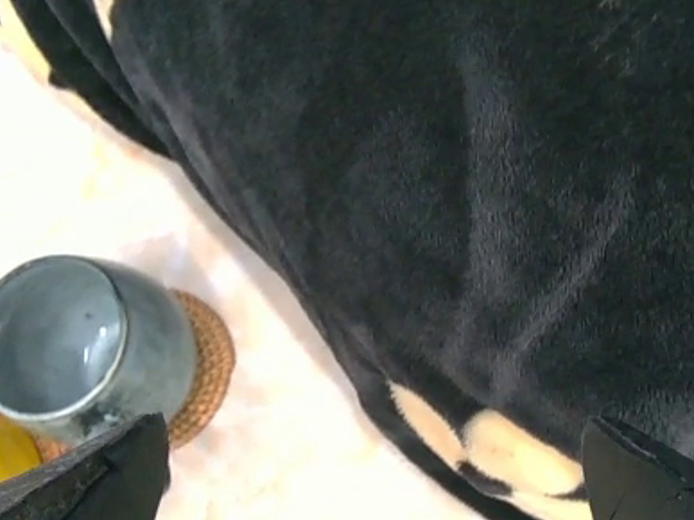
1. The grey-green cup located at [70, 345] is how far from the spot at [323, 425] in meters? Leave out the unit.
0.15
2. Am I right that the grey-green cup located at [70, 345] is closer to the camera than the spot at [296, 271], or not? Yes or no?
no
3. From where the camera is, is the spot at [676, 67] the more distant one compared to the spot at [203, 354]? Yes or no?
no
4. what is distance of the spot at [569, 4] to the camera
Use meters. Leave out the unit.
0.15
